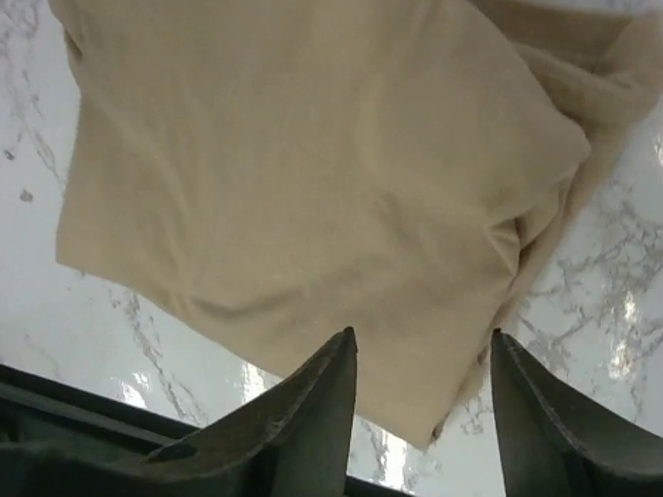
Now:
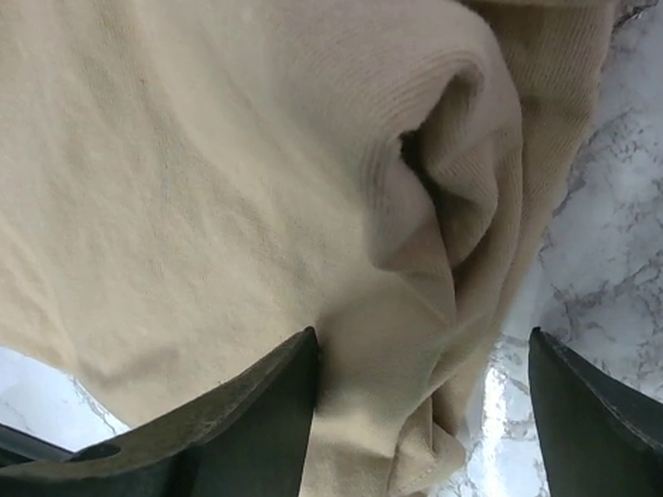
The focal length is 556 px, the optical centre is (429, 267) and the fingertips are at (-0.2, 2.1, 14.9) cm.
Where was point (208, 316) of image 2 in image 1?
[336, 267]
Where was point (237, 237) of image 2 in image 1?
[378, 215]
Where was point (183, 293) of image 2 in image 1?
[322, 251]
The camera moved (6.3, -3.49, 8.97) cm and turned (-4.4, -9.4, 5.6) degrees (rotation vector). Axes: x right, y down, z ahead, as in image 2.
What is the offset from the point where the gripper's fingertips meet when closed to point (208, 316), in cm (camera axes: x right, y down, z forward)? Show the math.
Same point in image 1: (336, 267)
Lens distortion: small
With the camera's turn undone = (336, 267) rotated by (4.4, 9.4, -5.6) degrees = (426, 229)
Shift in x = 426 - 208 = 218 px
Pixels from centre = 426 - 429 = -3 px
Depth = (focal length * move right - pixels from centre * move ahead) / shift = (556 * 6.3 - (-3) * 8.97) / 218 = (3502.8 - (-26.91)) / 218 = 3529.71 / 218 = 16.2 cm
Right of the camera = (x - centre x) * depth / focal length = (208 - 429) * 16.2 / 556 = -6.4 cm
Down from the camera = (y - centre y) * depth / focal length = (316 - 267) * 16.2 / 556 = 1.4 cm
From the fingertips = (right, down, depth) - fingertips = (-6.4, 1.4, 16.2) - (-0.2, 2.1, 14.9) = (-6.2, -0.7, 1.3) cm
Between the fingers? no
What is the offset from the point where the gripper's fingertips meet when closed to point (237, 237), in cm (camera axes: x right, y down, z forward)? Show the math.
Same point in image 1: (378, 215)
Lens distortion: small
With the camera's turn undone = (378, 215) rotated by (4.4, 9.4, -5.6) degrees = (462, 172)
Shift in x = 462 - 237 = 225 px
Pixels from centre = 462 - 429 = 33 px
Depth = (focal length * move right - pixels from centre * move ahead) / shift = (556 * 6.3 - 33 * 8.97) / 225 = (3502.8 - 296.01) / 225 = 3206.79 / 225 = 14.3 cm
Right of the camera = (x - centre x) * depth / focal length = (237 - 429) * 14.3 / 556 = -4.9 cm
Down from the camera = (y - centre y) * depth / focal length = (237 - 267) * 14.3 / 556 = -0.8 cm
From the fingertips = (right, down, depth) - fingertips = (-4.9, -0.8, 14.3) - (-0.2, 2.1, 14.9) = (-4.7, -2.9, -0.6) cm
Between the fingers? no
